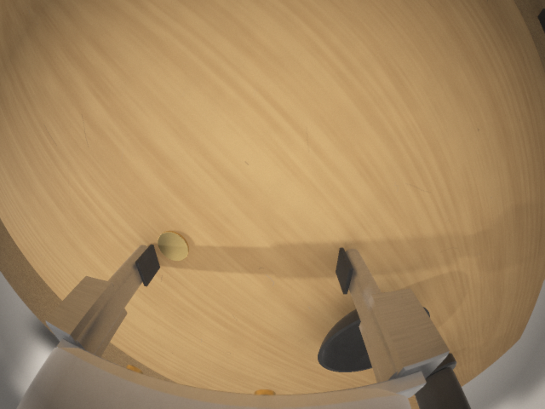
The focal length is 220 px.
The coin located at [173, 245] and the surface at [77, 162] are 3 inches apart.
The coin located at [173, 245] appears at a camera distance of 5 inches.
A string stretched from the surface at [269, 55] to the surface at [425, 189] would measure 4 inches.
The distance from the camera to the surface at [425, 189] is 4 inches.
The nearer to the camera, of the surface at [139, 152] and the surface at [221, 289], is the surface at [139, 152].
As the crow flies, the surface at [139, 152] to the surface at [221, 289] is 4 inches.
A string stretched from the surface at [399, 206] to the surface at [78, 66] would measure 8 inches.
